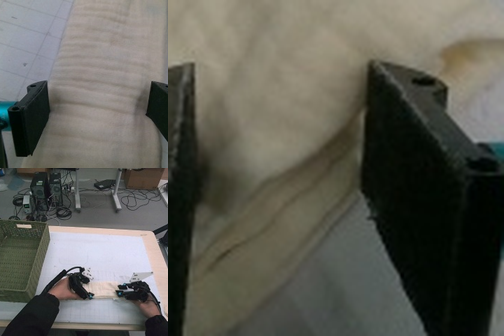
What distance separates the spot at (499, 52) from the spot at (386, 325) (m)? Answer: 0.05 metres
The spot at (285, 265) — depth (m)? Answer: 0.11 metres
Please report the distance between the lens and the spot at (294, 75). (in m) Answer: 0.10 metres
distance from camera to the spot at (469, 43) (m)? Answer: 0.11 metres
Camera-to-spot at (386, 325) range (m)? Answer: 0.11 metres
